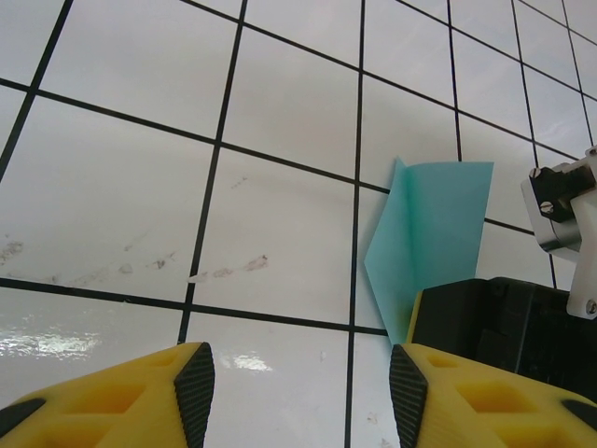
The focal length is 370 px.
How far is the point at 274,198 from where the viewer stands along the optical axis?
232 mm

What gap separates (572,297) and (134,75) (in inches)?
9.90

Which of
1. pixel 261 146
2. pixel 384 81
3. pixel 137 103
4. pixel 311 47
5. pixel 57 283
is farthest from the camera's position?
pixel 384 81

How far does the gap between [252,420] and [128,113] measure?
0.18m

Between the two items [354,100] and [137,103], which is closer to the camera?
[137,103]

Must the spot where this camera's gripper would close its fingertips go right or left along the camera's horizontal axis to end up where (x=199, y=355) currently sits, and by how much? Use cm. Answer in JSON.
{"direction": "left", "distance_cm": 2.4}

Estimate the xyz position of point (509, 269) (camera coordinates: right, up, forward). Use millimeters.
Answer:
(174, -35, 298)

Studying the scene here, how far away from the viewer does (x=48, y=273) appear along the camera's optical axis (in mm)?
173

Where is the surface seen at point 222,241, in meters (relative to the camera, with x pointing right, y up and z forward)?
(-0.042, -0.009, 0.211)

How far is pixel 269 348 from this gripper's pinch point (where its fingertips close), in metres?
0.12

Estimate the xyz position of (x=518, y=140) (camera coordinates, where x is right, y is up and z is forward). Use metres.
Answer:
(0.214, 0.083, 0.353)

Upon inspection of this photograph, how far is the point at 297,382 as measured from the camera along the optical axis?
20.5 cm

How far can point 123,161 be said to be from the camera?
0.662 feet

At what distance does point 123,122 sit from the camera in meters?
0.21

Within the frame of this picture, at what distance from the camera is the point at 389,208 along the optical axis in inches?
10.44

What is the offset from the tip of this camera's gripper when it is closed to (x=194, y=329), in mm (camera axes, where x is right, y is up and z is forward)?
(-55, -20, 98)

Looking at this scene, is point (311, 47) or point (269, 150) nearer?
point (269, 150)

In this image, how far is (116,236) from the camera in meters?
0.19

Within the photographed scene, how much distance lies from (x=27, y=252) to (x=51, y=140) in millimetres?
60

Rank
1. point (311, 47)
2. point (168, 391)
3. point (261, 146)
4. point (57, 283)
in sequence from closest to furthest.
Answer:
point (168, 391)
point (57, 283)
point (261, 146)
point (311, 47)

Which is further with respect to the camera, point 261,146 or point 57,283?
point 261,146

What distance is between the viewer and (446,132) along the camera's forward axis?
314 mm

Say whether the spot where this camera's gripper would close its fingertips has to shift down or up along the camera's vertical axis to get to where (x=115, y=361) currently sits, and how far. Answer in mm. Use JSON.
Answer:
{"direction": "down", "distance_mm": 30}

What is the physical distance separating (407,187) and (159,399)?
0.813ft

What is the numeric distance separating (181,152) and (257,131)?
0.05 m

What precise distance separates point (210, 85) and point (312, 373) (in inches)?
7.42

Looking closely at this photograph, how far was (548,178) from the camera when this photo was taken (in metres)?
0.18
